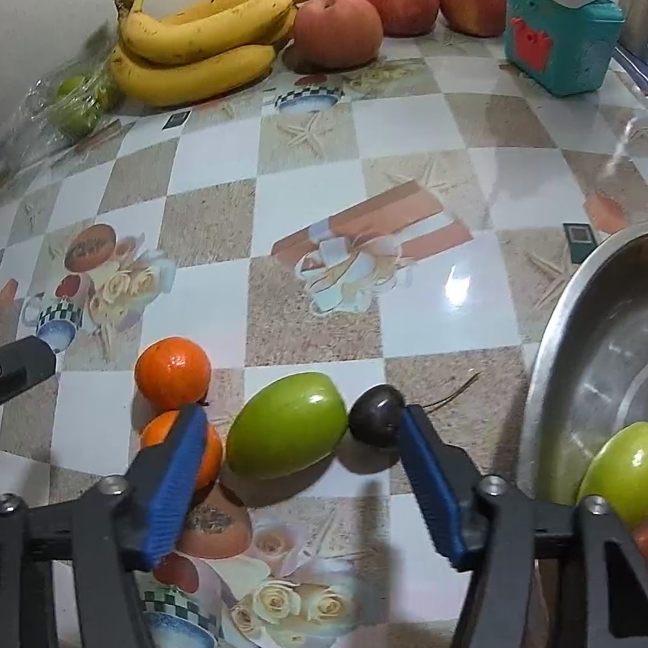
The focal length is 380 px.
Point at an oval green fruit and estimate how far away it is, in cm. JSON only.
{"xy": [287, 432], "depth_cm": 13.6}
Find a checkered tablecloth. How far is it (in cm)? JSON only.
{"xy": [362, 147], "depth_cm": 22.1}
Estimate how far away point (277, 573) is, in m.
0.142
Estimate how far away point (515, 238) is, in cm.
17.4
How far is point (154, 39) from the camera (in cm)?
24.9
